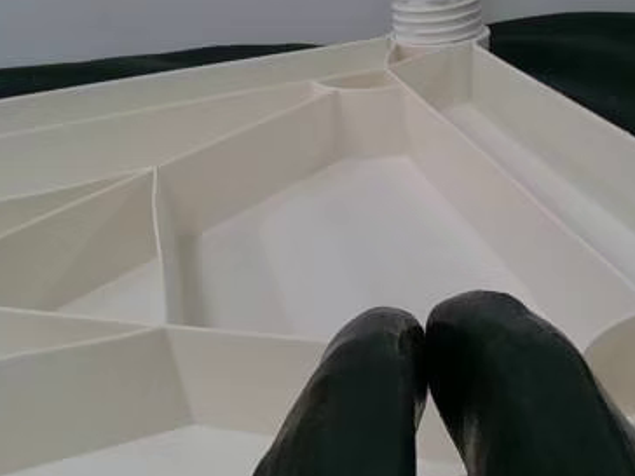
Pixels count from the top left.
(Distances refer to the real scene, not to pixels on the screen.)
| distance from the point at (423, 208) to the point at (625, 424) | 22.9 cm. |
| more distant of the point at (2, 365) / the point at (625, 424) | The point at (2, 365). |
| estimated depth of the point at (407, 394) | 7.0 cm. |
